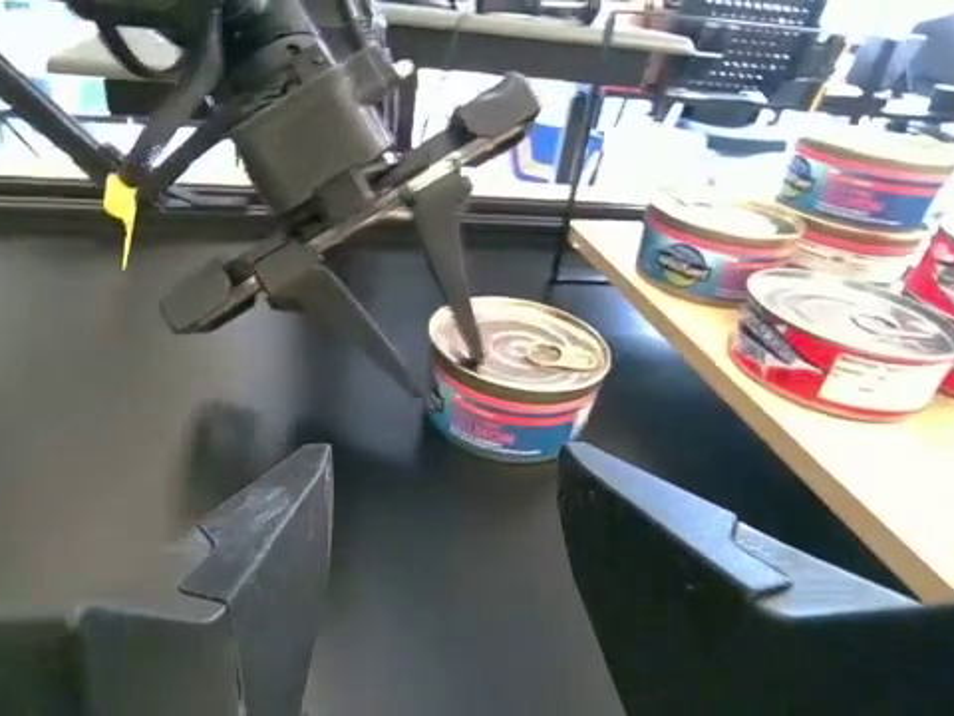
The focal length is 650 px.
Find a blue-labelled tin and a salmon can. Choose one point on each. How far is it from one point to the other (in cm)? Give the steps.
Blue-labelled tin: at (865, 179), depth ≈ 34.5 cm
Salmon can: at (511, 400), depth ≈ 27.0 cm
Offset across the image ≈ 23.4 cm
Depth offset = 34.5 - 27.0 = 7.5 cm
Straight-line distance = √(offset across the image² + depth offset²) = √(23.4² + 7.5²) = 24.6 cm
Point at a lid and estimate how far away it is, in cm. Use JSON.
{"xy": [847, 311], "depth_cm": 29.0}
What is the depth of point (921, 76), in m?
2.280
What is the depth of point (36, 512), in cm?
24.0
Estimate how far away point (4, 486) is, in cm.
24.9
